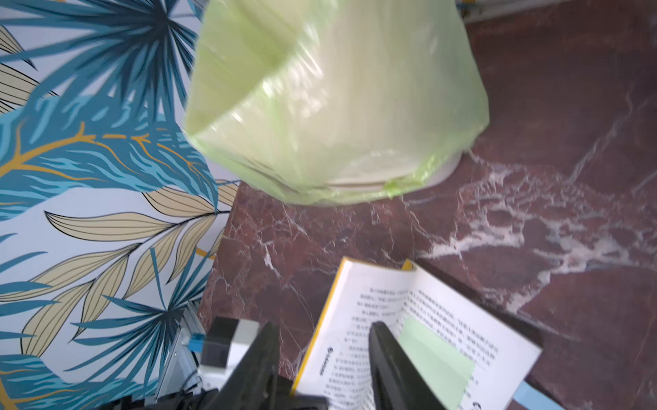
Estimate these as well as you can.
Q: The book at (x=473, y=359), left or right of the fingertips, and how much? Round it.
A: 16 centimetres right.
Q: Is the target, the printed page at (x=368, y=294), left or right of where the fingers are?
A: Right, as far as I can tell.
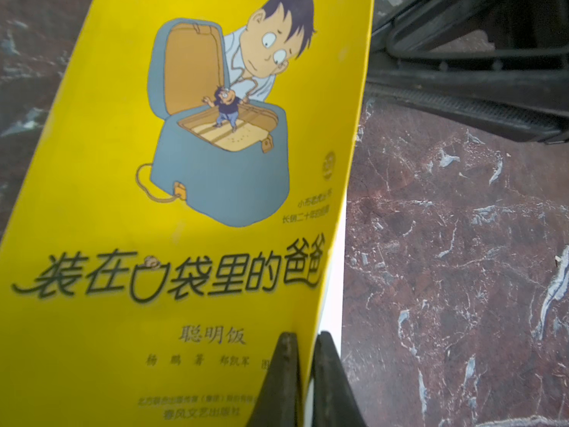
Q: The yellow cover at (x=159, y=265), left or right of the fingertips, and how much? Round it.
A: 6 centimetres left.
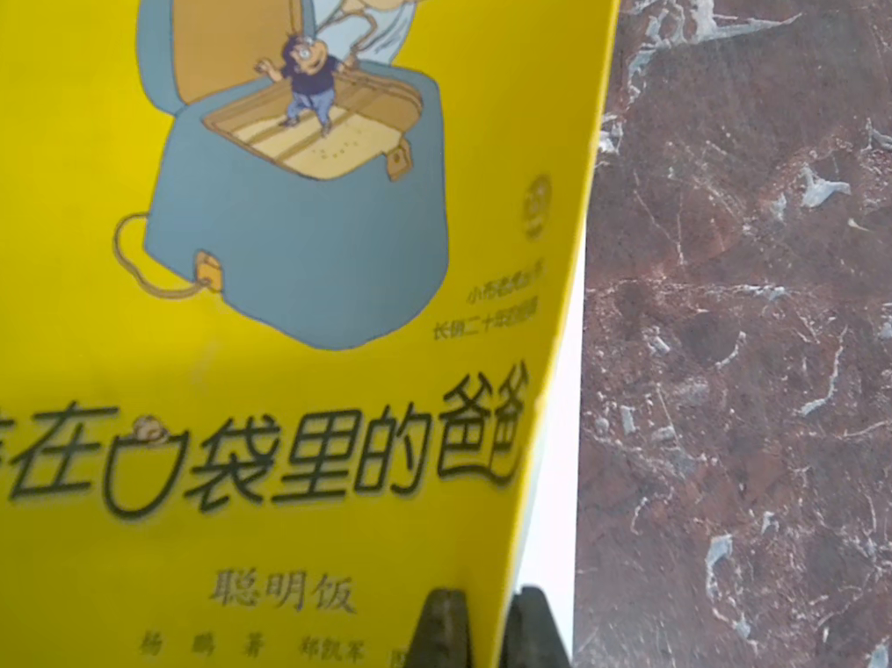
Q: The yellow cover at (x=181, y=420), left or right of the fingertips, and how much? Round it.
A: 6 centimetres left.
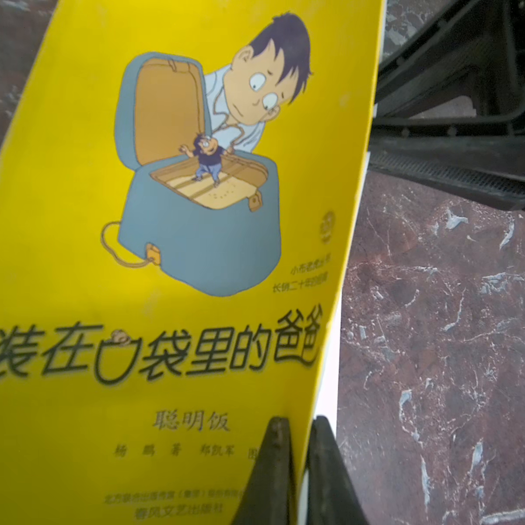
Q: The yellow cover at (x=129, y=334), left or right of the fingertips, and how much? Round it.
A: 6 centimetres left.
